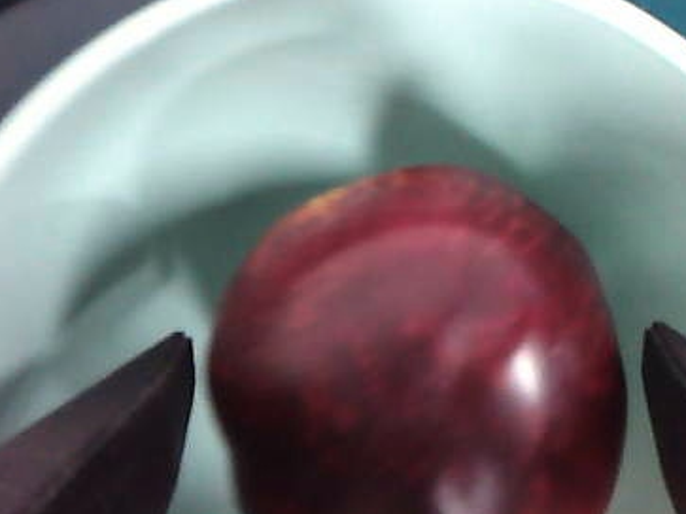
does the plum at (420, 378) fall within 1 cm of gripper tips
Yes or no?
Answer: No
